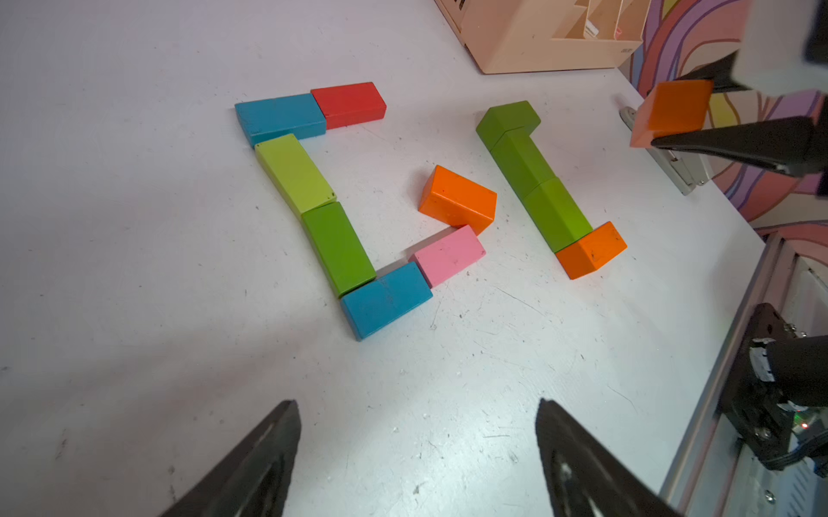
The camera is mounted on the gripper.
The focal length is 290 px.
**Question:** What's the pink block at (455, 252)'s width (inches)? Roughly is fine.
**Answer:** 1 in

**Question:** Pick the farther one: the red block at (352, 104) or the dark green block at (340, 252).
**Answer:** the red block

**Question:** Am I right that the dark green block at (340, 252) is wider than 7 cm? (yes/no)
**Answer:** no

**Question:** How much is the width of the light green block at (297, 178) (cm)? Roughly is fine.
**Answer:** 3 cm

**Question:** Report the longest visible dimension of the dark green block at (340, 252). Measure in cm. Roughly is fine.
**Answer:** 6 cm

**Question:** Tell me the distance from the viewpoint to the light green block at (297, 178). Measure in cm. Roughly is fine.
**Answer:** 21 cm

